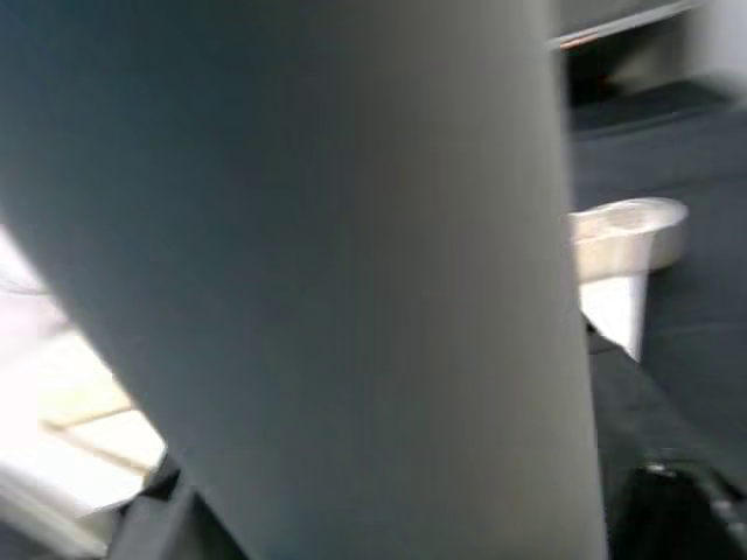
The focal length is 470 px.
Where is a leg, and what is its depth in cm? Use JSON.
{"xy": [328, 280], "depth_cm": 3.8}
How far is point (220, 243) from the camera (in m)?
0.036
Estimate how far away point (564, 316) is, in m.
0.046
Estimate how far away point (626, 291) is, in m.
0.330
